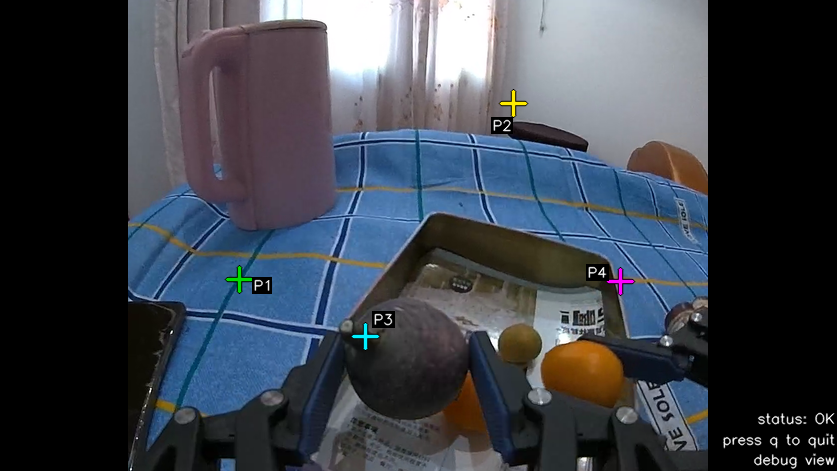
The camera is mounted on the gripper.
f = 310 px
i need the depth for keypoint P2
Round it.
236 cm

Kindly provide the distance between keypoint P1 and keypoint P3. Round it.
18 cm

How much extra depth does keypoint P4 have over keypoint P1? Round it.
3 cm

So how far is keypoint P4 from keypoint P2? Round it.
249 cm

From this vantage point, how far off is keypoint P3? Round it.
10 cm

